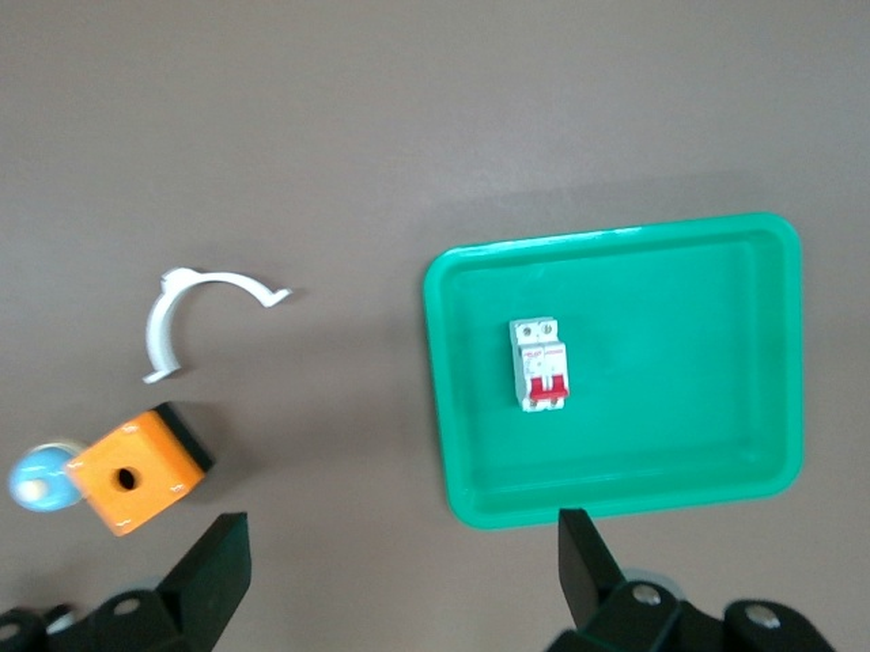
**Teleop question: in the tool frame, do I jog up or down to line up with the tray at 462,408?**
Down

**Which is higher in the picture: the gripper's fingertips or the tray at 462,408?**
The tray at 462,408

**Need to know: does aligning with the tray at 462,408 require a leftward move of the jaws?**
Nope

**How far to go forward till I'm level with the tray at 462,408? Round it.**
13 inches

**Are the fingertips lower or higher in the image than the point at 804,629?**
Higher

